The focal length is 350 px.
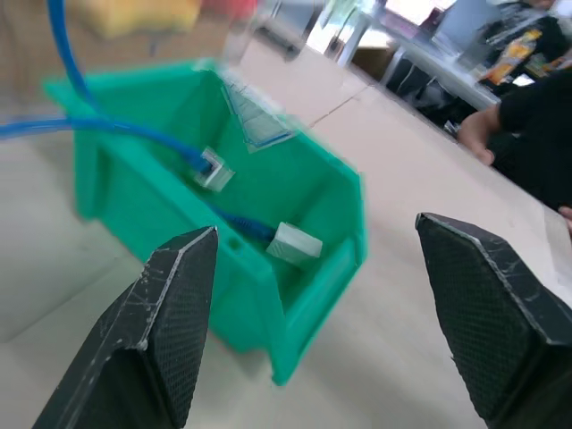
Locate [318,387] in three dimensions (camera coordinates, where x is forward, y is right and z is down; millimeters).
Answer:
(206, 19, 101)

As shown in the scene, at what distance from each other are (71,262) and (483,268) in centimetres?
20.8

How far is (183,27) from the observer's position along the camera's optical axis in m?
0.321

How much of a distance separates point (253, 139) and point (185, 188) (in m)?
0.107

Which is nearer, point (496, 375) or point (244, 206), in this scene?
point (496, 375)

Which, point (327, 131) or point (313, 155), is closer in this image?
point (313, 155)

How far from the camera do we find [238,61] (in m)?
0.465

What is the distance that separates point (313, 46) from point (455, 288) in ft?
2.243

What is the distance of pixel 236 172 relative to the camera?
269mm

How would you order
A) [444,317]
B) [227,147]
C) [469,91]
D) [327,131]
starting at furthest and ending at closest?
[469,91] > [327,131] > [227,147] > [444,317]

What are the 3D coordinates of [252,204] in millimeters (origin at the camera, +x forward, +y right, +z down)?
(268, -25, -9)

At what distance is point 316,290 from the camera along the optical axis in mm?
197

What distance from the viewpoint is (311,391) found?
0.202 metres

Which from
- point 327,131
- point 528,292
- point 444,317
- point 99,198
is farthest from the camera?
point 327,131

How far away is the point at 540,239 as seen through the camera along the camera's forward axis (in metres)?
0.514

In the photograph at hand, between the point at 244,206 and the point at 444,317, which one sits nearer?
the point at 444,317

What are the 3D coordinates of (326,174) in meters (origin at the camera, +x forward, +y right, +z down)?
(0.240, 0.028, -0.028)

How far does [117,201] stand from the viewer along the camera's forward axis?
0.665 feet

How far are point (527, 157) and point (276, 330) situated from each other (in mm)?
890

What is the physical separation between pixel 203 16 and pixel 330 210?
236mm

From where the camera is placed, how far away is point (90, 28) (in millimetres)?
255

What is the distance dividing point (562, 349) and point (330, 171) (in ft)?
0.624

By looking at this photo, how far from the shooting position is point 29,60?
0.789 ft
